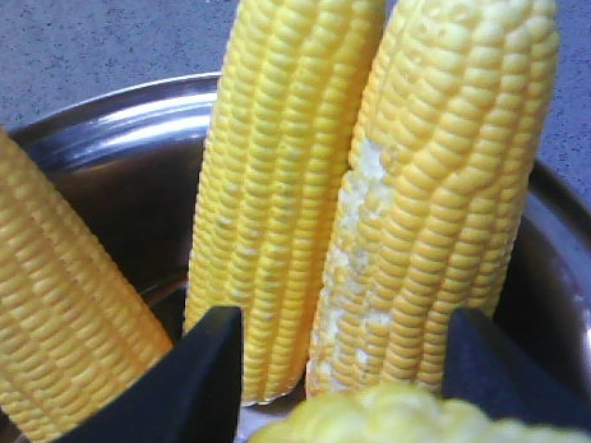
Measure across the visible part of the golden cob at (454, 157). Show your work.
Actual size ~ 4.4 cm
Endpoints: (355, 133), (527, 176)
Apparent size = sqrt((527 - 355)**2 + (176 - 133)**2) = 177 px
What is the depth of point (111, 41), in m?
0.50
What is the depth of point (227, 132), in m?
0.18
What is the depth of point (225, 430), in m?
0.10
